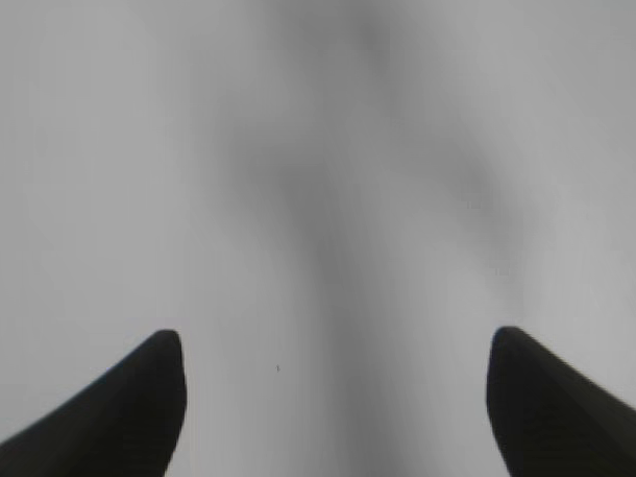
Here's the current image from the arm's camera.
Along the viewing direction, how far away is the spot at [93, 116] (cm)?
32.5 centimeters
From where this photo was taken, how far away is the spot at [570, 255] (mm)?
253 millimeters
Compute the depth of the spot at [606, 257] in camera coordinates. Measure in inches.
9.8 inches
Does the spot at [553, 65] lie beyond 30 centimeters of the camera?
no
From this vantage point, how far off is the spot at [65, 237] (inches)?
13.7 inches
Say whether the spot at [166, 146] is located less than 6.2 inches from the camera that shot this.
no
